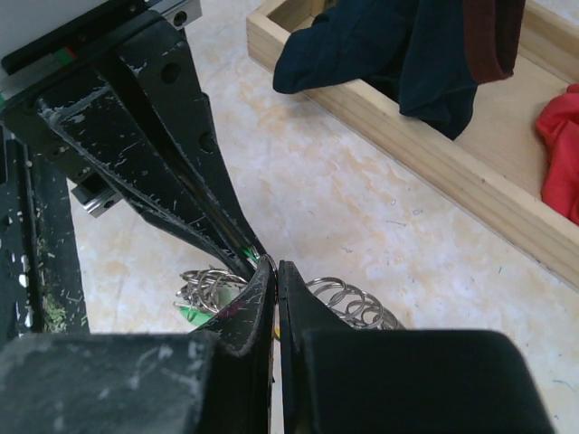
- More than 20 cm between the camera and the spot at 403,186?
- yes
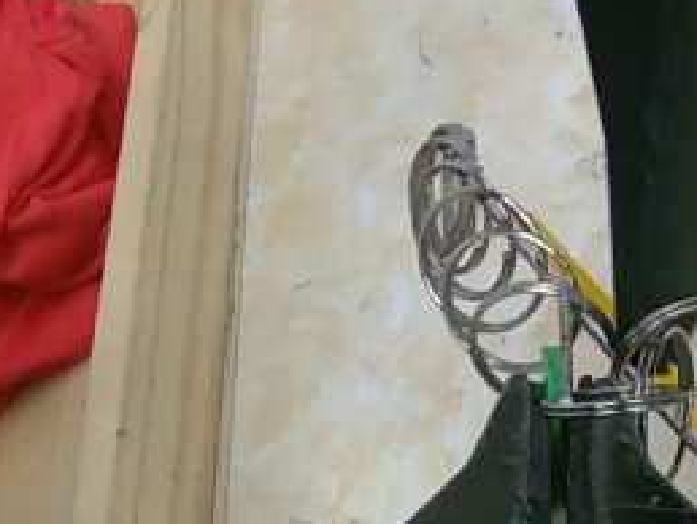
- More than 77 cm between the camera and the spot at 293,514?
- no
